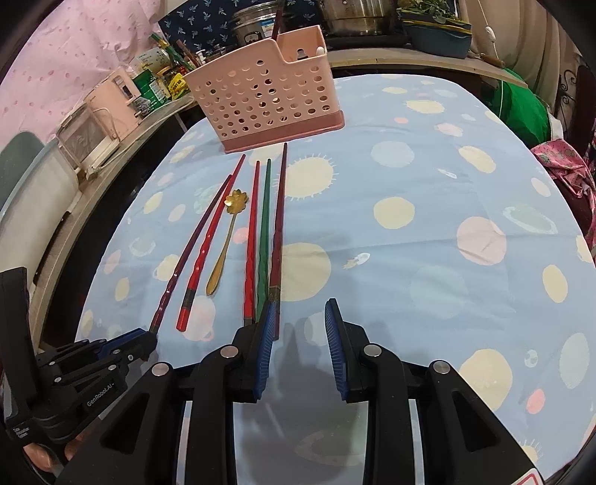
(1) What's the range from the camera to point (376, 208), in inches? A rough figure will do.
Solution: 7 inches.
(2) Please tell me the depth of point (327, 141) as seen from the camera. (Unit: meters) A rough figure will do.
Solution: 0.26 meters.
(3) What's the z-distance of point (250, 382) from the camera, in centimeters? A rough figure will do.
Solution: 7 centimeters.
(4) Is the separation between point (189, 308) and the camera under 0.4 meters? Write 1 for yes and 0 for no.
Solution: 1
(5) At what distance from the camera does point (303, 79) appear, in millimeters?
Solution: 218 millimeters.
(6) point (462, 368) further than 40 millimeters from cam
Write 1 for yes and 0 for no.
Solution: 1
